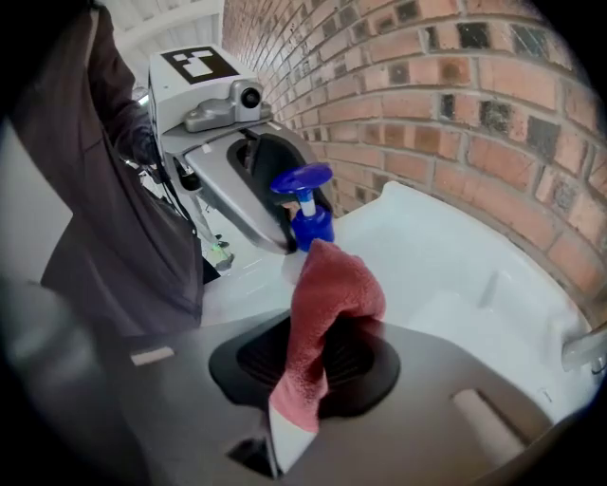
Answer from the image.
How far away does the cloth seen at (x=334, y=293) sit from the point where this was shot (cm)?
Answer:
about 7.6cm
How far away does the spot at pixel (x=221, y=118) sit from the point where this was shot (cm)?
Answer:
about 7.9cm
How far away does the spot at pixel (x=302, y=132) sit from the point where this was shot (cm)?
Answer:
about 55.0cm
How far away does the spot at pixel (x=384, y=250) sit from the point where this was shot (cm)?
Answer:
about 23.4cm
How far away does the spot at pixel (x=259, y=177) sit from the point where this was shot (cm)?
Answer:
about 13.6cm
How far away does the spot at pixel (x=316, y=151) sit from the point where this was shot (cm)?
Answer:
about 53.7cm
